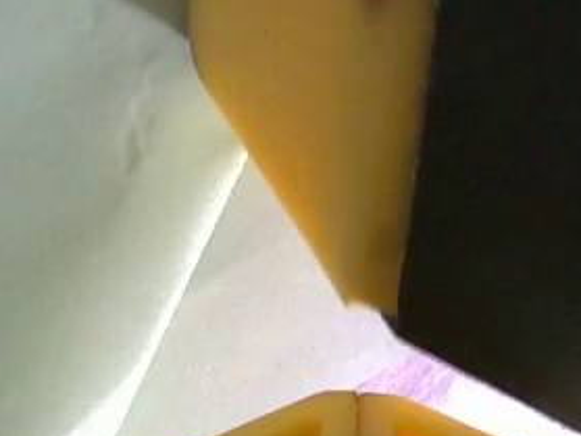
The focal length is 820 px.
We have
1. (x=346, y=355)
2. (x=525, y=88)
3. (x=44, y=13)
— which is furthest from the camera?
(x=346, y=355)

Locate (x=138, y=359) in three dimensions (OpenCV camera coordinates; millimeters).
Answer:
(-20, 18, 111)

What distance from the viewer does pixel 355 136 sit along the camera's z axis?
0.06 m

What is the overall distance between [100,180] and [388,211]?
0.138 ft

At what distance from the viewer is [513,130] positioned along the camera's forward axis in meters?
0.06

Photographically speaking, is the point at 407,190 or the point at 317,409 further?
the point at 317,409

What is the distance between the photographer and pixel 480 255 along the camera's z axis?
6.6 cm

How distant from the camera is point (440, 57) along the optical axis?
5.6 cm

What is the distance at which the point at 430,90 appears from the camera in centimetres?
5.8

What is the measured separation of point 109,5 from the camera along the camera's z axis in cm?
8.7

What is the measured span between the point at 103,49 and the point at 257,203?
0.102ft

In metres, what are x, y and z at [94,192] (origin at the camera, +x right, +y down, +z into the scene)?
(-0.022, -0.003, 0.096)

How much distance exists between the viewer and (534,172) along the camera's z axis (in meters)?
0.06

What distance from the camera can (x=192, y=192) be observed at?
0.339ft

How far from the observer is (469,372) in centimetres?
7.4

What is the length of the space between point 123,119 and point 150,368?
0.04 metres

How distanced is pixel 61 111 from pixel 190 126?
0.052 feet

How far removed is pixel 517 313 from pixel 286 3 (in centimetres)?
3.2

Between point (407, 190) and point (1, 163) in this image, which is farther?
point (1, 163)

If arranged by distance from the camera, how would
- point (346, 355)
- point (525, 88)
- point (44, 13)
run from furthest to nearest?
1. point (346, 355)
2. point (44, 13)
3. point (525, 88)

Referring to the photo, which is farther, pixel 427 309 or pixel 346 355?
pixel 346 355

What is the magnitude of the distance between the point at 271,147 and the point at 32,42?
1.09 inches

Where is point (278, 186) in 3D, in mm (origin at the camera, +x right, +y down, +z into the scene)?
(-1, -3, 80)
